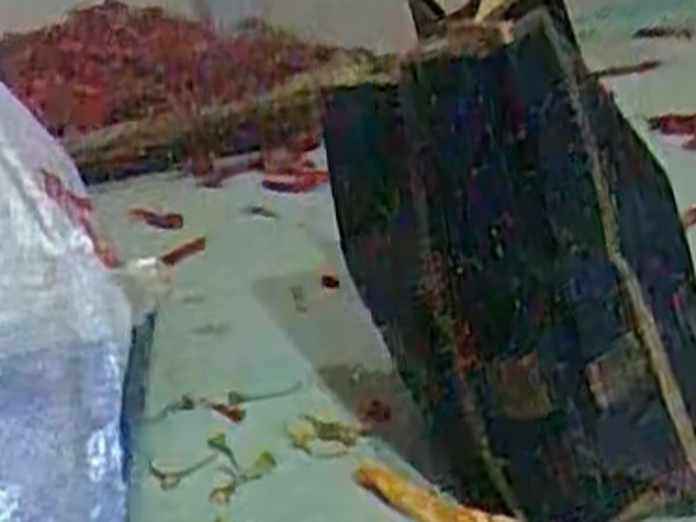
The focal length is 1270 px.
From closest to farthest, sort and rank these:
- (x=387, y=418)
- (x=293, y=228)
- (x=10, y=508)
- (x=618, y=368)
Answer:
(x=10, y=508), (x=618, y=368), (x=387, y=418), (x=293, y=228)

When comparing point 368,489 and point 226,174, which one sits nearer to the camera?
point 368,489

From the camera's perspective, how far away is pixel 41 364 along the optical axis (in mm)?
352

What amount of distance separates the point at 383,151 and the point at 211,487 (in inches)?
8.20

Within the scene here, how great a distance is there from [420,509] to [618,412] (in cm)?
11.1

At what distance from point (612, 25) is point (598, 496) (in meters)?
1.034

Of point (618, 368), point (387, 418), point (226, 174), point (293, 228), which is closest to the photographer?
point (618, 368)

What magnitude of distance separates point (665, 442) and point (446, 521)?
115 millimetres

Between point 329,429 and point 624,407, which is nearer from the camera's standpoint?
point 624,407

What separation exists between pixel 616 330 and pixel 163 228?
0.658 metres

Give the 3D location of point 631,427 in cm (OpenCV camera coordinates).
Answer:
(13.9, 8.2, 64.1)

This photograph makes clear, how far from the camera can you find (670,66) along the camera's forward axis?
68.53 inches

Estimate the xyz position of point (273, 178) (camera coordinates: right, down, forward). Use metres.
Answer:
(-0.078, -0.087, 1.323)

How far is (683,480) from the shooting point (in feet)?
2.096

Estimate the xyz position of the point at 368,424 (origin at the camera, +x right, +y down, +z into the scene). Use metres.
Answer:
(0.012, 0.094, 0.734)

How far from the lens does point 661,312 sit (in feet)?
2.081

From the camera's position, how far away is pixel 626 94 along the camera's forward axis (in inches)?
66.17

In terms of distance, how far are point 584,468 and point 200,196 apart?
0.710 m

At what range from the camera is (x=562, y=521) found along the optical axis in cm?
64.4

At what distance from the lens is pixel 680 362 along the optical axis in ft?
2.111

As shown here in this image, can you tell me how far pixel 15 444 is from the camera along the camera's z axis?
343mm

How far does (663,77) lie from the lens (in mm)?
1717

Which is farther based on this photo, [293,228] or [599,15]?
[599,15]
